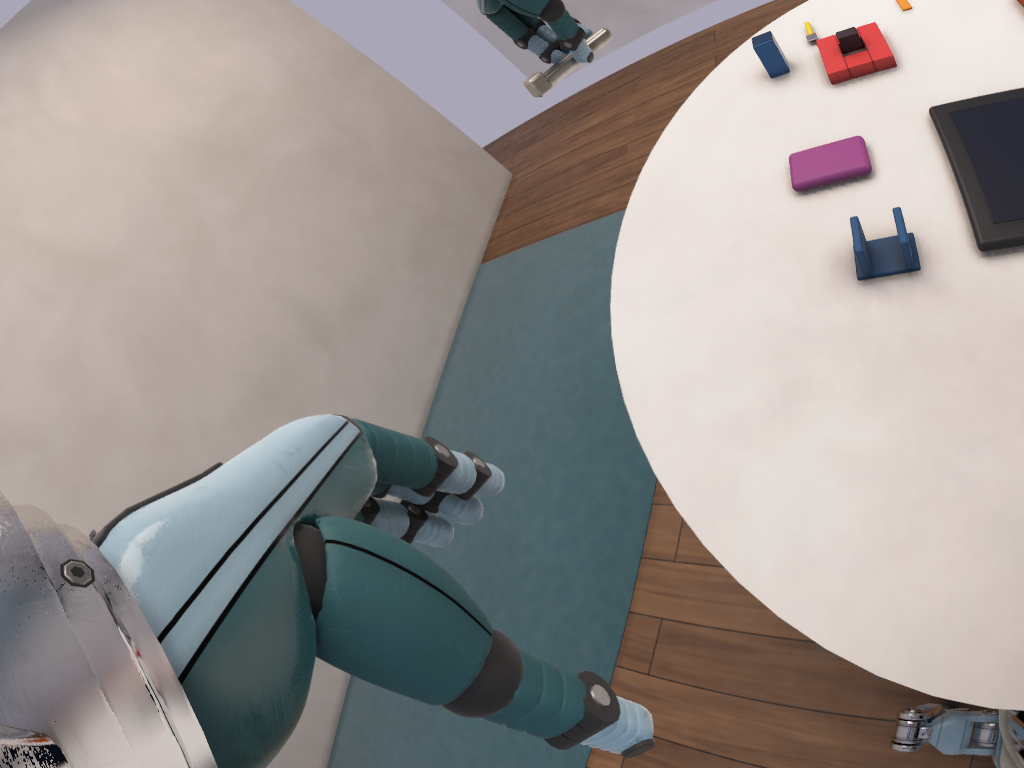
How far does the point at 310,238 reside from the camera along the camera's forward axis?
1.89 metres

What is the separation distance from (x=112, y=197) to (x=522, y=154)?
7.009ft

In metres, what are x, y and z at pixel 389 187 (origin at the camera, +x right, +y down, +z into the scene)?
(-0.551, -0.884, 2.163)

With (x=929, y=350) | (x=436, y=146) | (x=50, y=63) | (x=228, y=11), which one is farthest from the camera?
(x=436, y=146)

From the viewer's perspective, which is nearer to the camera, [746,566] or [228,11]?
[746,566]

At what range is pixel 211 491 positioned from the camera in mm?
68

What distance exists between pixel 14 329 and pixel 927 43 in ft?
7.28

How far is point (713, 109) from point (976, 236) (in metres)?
0.42

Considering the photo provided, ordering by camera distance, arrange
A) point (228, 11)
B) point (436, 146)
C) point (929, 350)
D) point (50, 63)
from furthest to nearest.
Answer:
point (436, 146), point (228, 11), point (50, 63), point (929, 350)

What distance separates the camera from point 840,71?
43.8 cm

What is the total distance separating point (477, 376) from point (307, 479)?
198.4 centimetres

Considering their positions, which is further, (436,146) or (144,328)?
(436,146)

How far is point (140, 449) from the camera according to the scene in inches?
54.81

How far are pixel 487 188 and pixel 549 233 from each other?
0.63 metres

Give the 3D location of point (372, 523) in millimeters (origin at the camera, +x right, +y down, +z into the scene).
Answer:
(-46, 46, 161)

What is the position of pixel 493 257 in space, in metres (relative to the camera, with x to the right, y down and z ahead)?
(-0.089, -0.608, 2.428)

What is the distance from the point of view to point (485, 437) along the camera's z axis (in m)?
1.86

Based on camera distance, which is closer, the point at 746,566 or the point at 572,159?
the point at 746,566

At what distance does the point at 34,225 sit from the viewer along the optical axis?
1.14 metres

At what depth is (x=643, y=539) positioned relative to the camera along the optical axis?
122.3 cm

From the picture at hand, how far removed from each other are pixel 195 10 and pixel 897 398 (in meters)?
2.59

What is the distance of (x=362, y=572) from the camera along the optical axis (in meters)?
0.07

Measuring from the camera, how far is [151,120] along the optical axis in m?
1.43
